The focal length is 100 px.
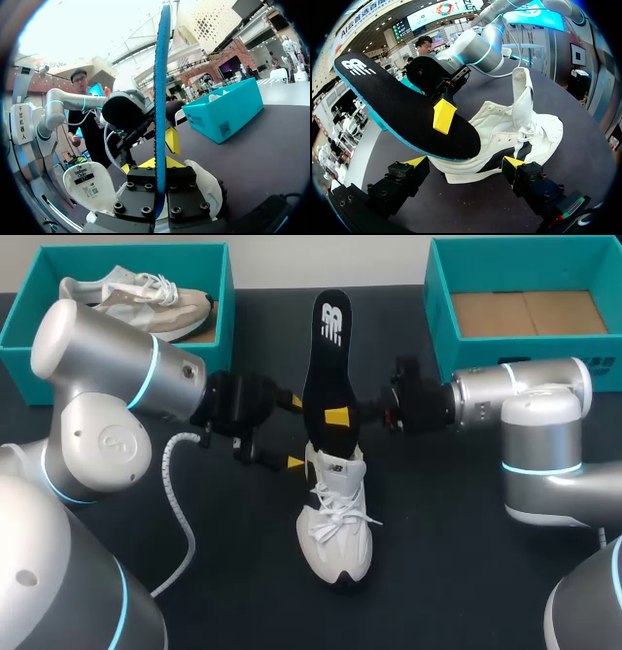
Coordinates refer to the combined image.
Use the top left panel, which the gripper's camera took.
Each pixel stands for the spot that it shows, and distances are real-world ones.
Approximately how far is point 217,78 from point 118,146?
7696 millimetres

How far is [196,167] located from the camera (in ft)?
0.334

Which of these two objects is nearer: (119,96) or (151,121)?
(119,96)

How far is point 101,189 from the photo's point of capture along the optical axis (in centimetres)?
10.1

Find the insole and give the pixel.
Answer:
(160, 73)

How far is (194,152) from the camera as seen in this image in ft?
1.092

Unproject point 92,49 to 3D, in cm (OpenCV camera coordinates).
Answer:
(-413.7, -414.0, 393.5)

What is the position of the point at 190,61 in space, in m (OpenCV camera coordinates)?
(2.152, -4.379, 6.630)

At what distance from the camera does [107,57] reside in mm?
5113

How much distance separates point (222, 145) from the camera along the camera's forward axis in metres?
0.273

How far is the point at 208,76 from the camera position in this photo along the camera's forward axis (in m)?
6.003

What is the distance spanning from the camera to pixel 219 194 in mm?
78

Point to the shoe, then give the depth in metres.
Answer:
(206, 184), 0.087 metres

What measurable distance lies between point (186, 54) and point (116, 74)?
5.330 m

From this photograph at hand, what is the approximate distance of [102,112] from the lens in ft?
0.577

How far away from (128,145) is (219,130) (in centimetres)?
26.5

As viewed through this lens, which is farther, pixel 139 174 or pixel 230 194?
pixel 230 194

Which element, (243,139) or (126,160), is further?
(243,139)

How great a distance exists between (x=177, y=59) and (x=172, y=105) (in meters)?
6.478
